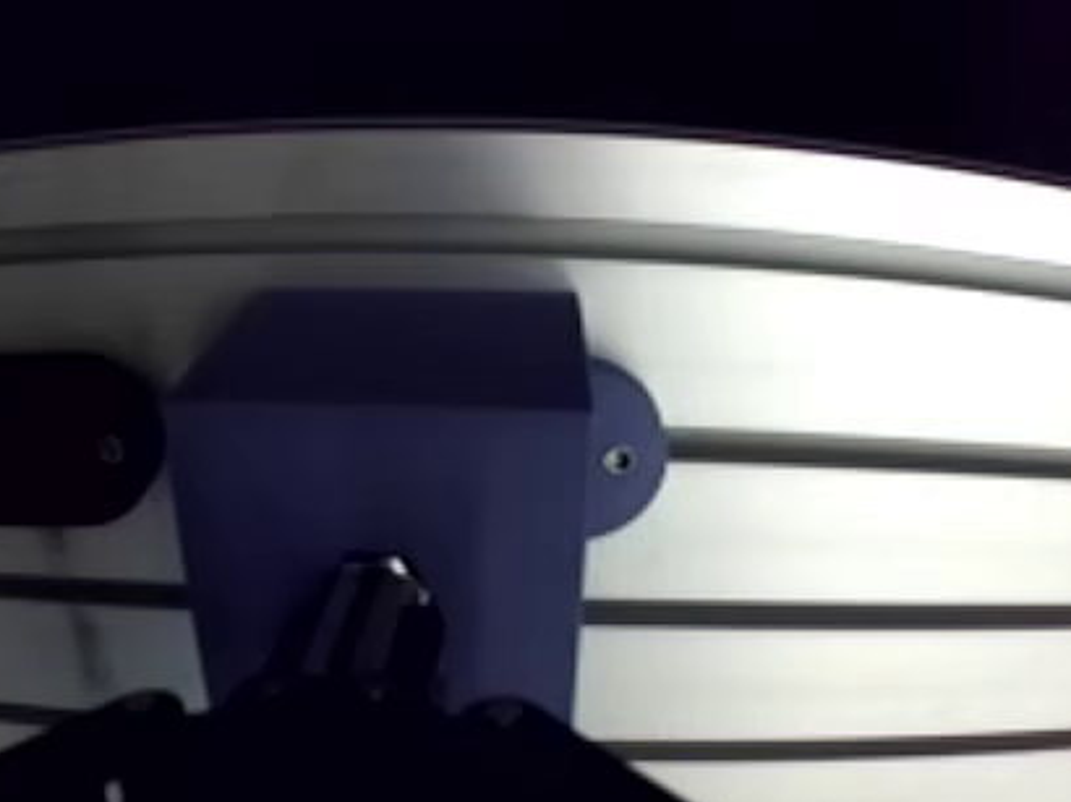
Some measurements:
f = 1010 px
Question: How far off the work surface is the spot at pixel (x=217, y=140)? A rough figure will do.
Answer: 0 cm

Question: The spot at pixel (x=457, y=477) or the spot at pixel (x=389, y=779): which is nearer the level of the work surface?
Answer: the spot at pixel (x=457, y=477)

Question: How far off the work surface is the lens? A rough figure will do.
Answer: 22 cm

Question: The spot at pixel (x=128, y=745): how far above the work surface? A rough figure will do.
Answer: 13 cm

